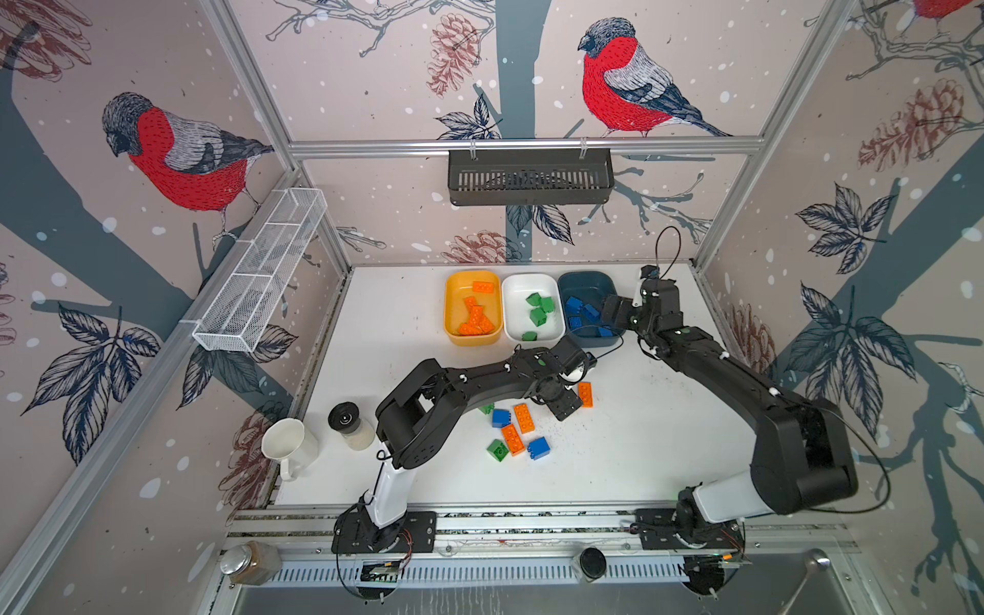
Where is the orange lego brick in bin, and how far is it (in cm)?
(478, 286), 115.5 cm
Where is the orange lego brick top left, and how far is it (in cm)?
(471, 327), 106.3 cm
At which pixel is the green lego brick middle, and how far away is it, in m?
(548, 303), 1.096 m
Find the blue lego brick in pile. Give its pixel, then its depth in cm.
(498, 415), 89.5 cm
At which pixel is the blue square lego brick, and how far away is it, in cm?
(572, 303), 109.3 cm
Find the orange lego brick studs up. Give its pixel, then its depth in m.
(524, 416), 0.885 m
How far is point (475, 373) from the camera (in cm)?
56.7
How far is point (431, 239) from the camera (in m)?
1.211
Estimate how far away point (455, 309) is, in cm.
112.9
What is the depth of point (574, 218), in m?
1.156
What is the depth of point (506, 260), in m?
1.270
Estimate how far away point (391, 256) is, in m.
1.247
